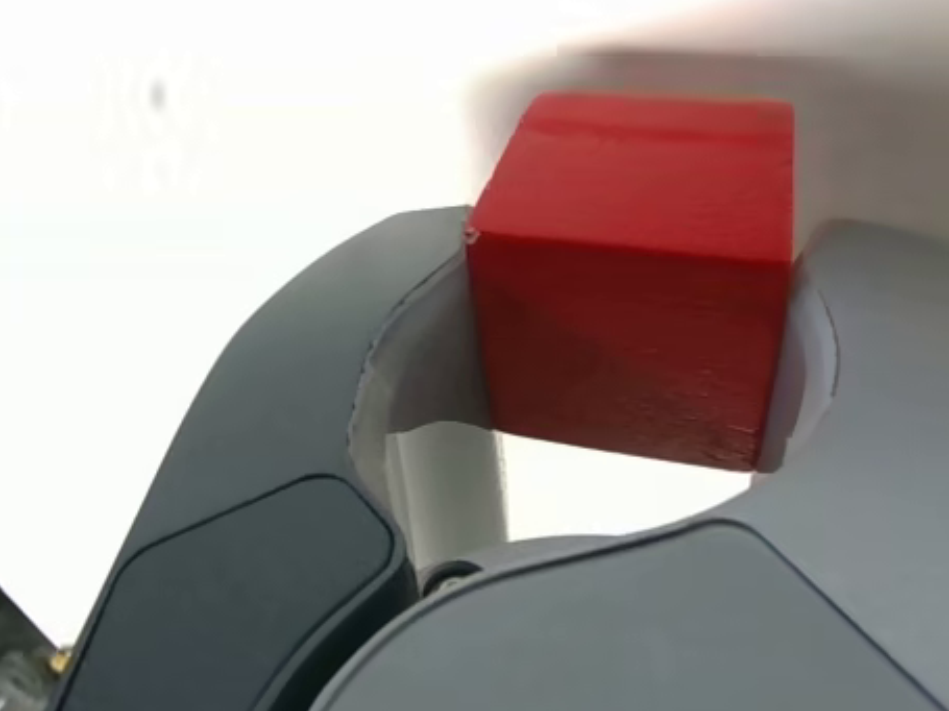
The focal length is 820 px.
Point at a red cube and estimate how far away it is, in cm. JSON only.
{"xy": [637, 267], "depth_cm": 9.9}
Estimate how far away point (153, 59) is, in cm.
18.1
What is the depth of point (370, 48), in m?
0.162
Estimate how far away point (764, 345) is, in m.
0.100
